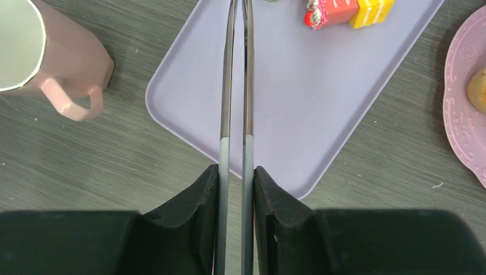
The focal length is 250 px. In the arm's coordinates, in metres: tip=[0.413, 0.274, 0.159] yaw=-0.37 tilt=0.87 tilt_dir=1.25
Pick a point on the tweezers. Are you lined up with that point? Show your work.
Tweezers: pixel (247, 190)
Going straight down, the gripper lands at: (244, 156)
Error right in the image ~ 0.008 m
Error up in the image ~ -0.007 m
Image right, in the arm's axes = (cos(yaw), sin(yaw)) = (cos(-0.37), sin(-0.37)) = (0.932, -0.362)
Image up, in the arm's axes = (-sin(yaw), cos(yaw)) = (0.362, 0.932)
Move = error right * image right + error up * image up = 0.008 * (0.932, -0.362) + (-0.007) * (0.362, 0.932) = (0.005, -0.009) m
New position = tip + move = (0.413, 0.274) + (0.005, -0.009) = (0.418, 0.265) m
Length of the move = sqrt(0.005**2 + (-0.009)**2) = 0.010 m
Lined up (within 0.02 m)? 0.010 < 0.02, so yes
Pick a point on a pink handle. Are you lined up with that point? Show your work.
Pink handle: pixel (75, 112)
Going straight down, the gripper lands at: (244, 156)
Error right in the image ~ -0.138 m
Error up in the image ~ 0.042 m
Image right, in the arm's axes = (cos(yaw), sin(yaw)) = (cos(-0.37), sin(-0.37)) = (0.932, -0.362)
Image up, in the arm's axes = (-sin(yaw), cos(yaw)) = (0.362, 0.932)
Move = error right * image right + error up * image up = -0.138 * (0.932, -0.362) + 0.042 * (0.362, 0.932) = (-0.113, 0.089) m
New position = tip + move = (0.413, 0.274) + (-0.113, 0.089) = (0.300, 0.363) m
Length of the move = sqrt((-0.113)**2 + 0.089**2) = 0.144 m
Lined up (within 0.02 m)? 0.144 >= 0.02, so no
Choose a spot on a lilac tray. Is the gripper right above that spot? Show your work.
Lilac tray: pixel (324, 69)
Going straight down, the gripper lands at: (244, 156)
Error right in the image ~ 0.091 m
Error up in the image ~ 0.098 m
Image right, in the arm's axes = (cos(yaw), sin(yaw)) = (cos(-0.37), sin(-0.37)) = (0.932, -0.362)
Image up, in the arm's axes = (-sin(yaw), cos(yaw)) = (0.362, 0.932)
Move = error right * image right + error up * image up = 0.091 * (0.932, -0.362) + 0.098 * (0.362, 0.932) = (0.120, 0.058) m
New position = tip + move = (0.413, 0.274) + (0.120, 0.058) = (0.533, 0.332) m
Length of the move = sqrt(0.120**2 + 0.058**2) = 0.133 m
Lined up (within 0.02 m)? 0.133 >= 0.02, so no
